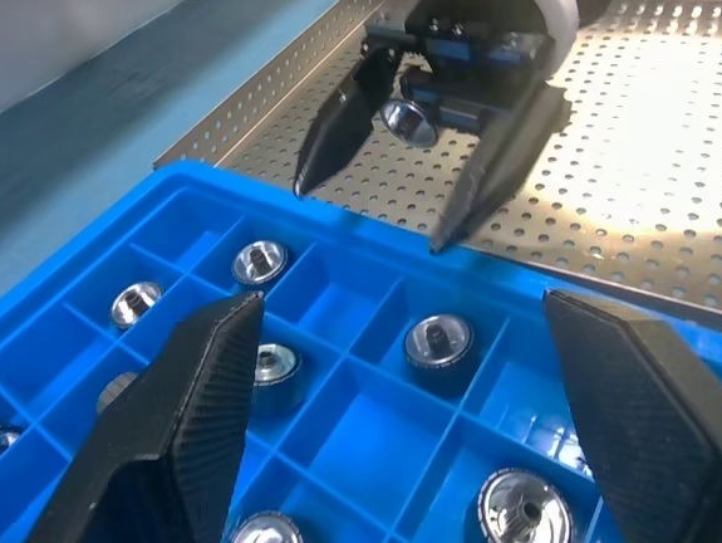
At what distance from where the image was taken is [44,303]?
0.265 m

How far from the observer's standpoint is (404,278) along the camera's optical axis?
0.245 metres

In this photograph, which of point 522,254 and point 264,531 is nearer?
point 264,531

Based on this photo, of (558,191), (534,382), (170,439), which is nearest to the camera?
(170,439)

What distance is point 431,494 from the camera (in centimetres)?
19.6

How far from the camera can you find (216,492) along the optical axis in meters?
0.073

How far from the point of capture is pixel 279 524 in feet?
0.612

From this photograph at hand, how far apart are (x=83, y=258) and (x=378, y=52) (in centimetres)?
20.1

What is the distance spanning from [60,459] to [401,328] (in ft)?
0.580

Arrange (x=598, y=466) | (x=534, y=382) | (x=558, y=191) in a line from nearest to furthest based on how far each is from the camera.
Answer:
1. (x=598, y=466)
2. (x=534, y=382)
3. (x=558, y=191)

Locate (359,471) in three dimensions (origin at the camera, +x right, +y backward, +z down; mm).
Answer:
(-1, -211, 86)

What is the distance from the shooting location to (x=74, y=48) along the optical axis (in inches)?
22.50

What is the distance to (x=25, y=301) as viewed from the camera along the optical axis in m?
0.255

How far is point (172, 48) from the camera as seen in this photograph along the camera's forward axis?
58.6 cm

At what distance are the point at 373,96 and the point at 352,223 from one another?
67 millimetres

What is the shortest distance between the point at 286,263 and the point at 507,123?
0.154 meters

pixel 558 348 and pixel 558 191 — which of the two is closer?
pixel 558 348

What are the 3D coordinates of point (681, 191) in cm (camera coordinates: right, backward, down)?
(19.6, -30.1, -4.9)

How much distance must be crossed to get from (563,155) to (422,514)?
0.866 ft

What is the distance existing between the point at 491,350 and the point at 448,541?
77 mm

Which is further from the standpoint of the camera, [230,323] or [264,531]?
[264,531]

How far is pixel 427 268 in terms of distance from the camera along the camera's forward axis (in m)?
0.232

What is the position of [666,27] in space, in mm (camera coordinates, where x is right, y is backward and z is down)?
(265, -424, -213)
